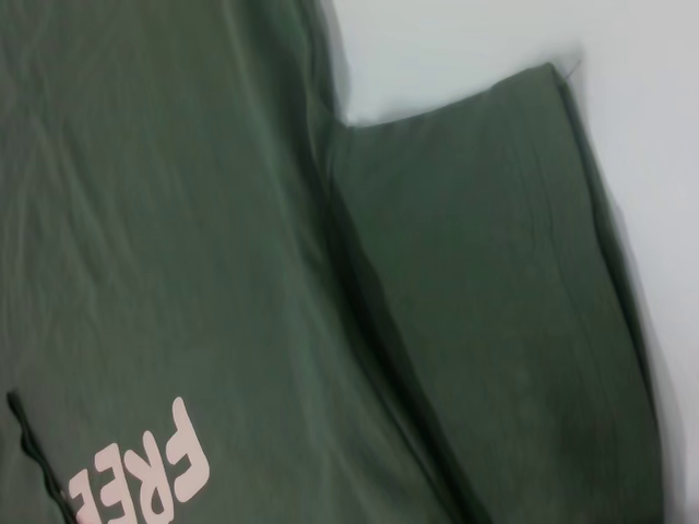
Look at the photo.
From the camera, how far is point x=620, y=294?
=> ~0.191 meters
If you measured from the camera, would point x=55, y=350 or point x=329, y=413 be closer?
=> point x=329, y=413
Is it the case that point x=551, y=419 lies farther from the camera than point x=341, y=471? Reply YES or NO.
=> NO
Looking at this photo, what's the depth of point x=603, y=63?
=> ~0.194 meters
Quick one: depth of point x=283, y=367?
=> ~0.286 meters
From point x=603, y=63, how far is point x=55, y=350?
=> ~0.382 meters
